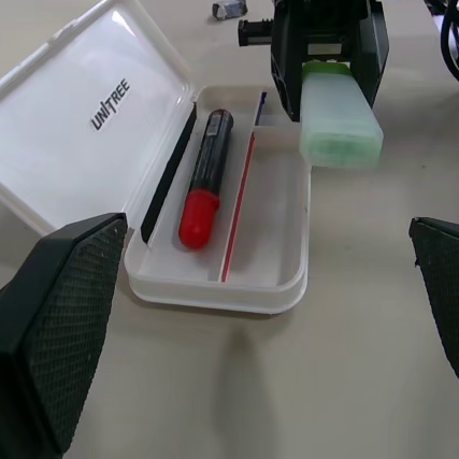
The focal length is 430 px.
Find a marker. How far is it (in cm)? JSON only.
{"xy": [202, 201], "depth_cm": 22.2}
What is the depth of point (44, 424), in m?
0.061
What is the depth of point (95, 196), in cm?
19.6
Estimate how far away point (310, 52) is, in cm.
20.2
